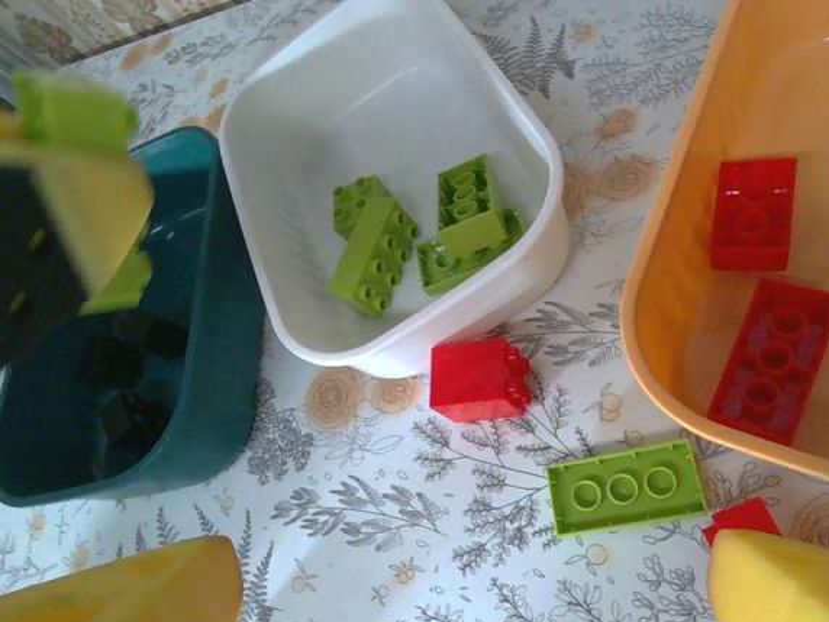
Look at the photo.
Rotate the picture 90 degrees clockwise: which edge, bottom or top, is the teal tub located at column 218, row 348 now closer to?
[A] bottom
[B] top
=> B
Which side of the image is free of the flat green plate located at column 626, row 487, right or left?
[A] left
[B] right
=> A
